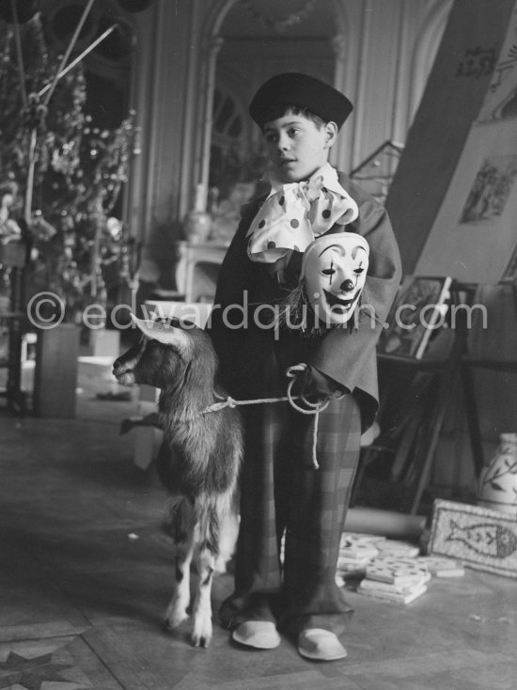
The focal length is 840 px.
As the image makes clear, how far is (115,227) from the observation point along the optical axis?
325 inches

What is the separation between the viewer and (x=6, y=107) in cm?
748

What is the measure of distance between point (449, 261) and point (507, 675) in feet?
6.52

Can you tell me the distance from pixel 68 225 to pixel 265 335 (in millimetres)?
5910

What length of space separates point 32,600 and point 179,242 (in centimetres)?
730

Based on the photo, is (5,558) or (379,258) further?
(5,558)

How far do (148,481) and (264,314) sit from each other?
6.49ft

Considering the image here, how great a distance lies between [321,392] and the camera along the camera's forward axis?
6.89ft

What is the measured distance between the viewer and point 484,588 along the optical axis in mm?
2844

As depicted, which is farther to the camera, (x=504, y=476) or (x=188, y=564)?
(x=504, y=476)

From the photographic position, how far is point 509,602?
107 inches

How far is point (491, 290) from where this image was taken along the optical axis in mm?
3664

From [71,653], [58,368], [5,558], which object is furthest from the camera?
[58,368]

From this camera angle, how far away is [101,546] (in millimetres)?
3041

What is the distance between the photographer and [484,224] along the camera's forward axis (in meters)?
3.58

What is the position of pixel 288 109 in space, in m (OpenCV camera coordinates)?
(0.08, -0.61, 2.17)

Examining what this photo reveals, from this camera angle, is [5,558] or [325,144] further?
[5,558]

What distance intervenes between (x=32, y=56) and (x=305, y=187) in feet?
20.5

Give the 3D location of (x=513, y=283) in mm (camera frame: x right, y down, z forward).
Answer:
(1013, -244, 3348)

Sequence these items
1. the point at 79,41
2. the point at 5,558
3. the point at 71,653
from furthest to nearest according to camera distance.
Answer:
1. the point at 79,41
2. the point at 5,558
3. the point at 71,653

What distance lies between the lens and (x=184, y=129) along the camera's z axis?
9.57 m

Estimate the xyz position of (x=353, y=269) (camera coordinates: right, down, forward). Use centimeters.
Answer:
(23, -18, 201)

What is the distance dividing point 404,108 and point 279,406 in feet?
22.4
